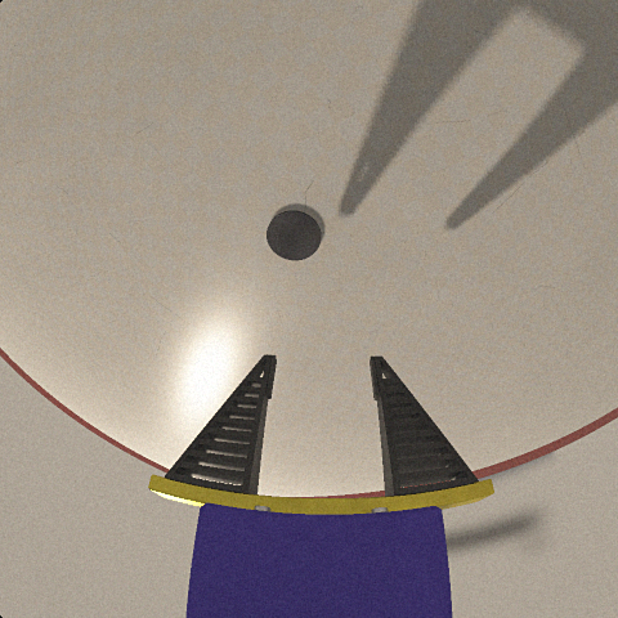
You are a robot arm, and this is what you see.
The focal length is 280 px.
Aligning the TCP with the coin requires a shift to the left.
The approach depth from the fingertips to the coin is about 3.2 cm.
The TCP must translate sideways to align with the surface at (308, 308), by 0.8 cm left.
